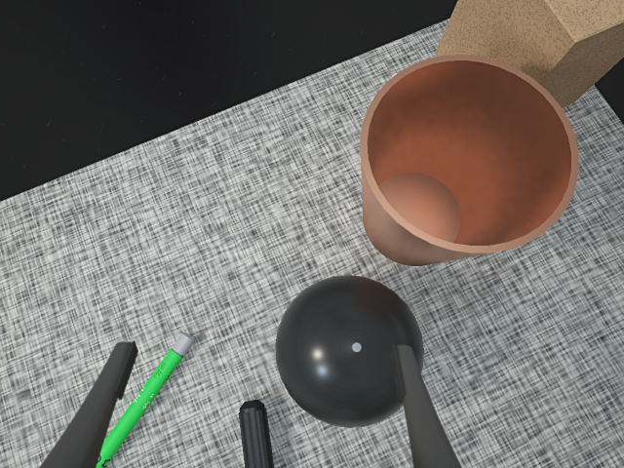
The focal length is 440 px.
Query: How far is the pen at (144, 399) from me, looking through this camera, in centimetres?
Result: It's roughly 24.2 cm from the lens.
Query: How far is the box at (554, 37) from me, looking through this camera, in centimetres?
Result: It's roughly 21.4 cm from the lens.
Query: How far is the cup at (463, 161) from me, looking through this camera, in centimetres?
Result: It's roughly 25.7 cm from the lens.
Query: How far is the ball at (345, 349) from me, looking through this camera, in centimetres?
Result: It's roughly 18.9 cm from the lens.
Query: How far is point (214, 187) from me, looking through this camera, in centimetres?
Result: It's roughly 28.4 cm from the lens.
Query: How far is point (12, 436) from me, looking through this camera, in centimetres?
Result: It's roughly 24.4 cm from the lens.
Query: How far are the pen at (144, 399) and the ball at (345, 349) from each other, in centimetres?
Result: 12.7 cm or so.
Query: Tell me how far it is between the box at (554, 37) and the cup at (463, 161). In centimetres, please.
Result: Roughly 7.3 cm in a straight line.
